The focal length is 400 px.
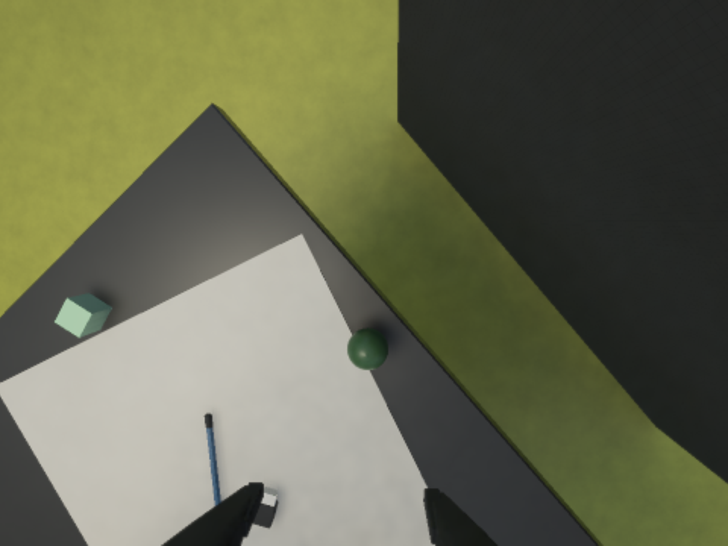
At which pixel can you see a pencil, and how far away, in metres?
(213, 457), 0.426 metres

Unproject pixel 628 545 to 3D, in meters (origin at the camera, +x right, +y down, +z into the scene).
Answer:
(0.833, 0.857, 1.254)

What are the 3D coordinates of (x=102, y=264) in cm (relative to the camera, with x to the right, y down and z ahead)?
(-27.1, -0.8, 41.7)

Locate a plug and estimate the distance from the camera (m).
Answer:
(267, 508), 0.422 m

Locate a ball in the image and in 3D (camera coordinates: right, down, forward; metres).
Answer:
(367, 349), at (0.003, 0.070, 0.364)

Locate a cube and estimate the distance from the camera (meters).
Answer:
[82,314], 0.395 meters

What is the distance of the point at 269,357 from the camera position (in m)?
0.414

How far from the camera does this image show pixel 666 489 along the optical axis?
1222 millimetres

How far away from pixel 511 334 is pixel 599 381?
29.9 cm

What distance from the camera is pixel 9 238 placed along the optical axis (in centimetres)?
128.6

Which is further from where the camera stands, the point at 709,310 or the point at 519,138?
the point at 519,138

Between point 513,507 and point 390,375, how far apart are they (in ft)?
0.622

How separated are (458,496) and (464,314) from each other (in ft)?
2.679

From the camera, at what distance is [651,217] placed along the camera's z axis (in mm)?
383

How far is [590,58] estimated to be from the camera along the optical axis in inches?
11.64

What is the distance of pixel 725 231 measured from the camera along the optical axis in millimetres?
307

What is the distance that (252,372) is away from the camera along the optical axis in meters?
0.417

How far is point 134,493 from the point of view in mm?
447

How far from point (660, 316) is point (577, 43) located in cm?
41.5
